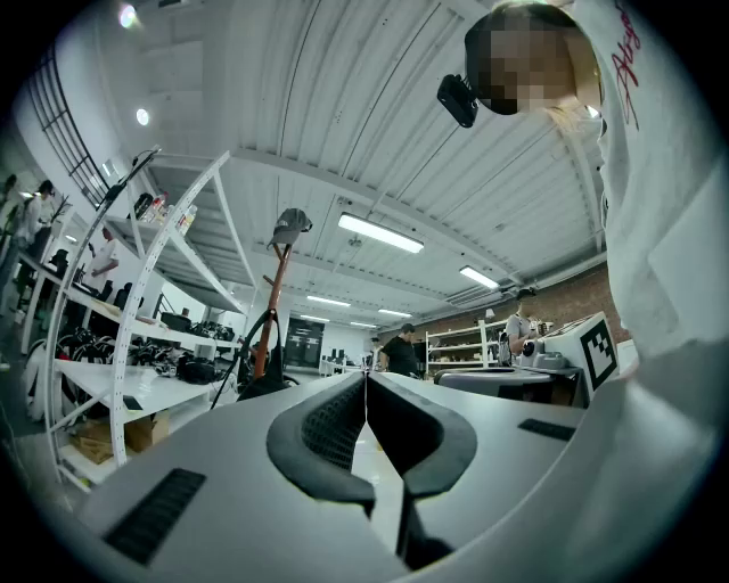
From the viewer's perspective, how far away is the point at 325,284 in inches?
177.32

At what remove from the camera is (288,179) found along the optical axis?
1.784 metres

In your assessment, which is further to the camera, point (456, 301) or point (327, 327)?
point (327, 327)

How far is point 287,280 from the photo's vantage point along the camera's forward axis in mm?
4486

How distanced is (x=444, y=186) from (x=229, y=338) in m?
3.120

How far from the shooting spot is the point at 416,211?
209.6cm

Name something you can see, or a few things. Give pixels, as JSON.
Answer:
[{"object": "bag", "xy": [263, 386]}]

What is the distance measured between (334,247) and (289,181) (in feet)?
4.708

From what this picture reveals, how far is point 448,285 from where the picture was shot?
13.254 feet

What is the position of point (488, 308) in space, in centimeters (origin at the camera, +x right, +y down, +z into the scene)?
(333.1, 47.0, 403.3)

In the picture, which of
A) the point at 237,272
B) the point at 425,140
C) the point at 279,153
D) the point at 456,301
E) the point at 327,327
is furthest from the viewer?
the point at 327,327

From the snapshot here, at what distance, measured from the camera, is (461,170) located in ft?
4.961

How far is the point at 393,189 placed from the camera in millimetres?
1885

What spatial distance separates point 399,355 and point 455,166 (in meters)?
2.437

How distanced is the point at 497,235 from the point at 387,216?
182.8 cm

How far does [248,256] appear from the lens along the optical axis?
3.314 metres

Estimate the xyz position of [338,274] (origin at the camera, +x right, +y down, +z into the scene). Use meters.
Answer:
(-0.583, -0.362, 3.947)

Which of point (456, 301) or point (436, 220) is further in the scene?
point (456, 301)
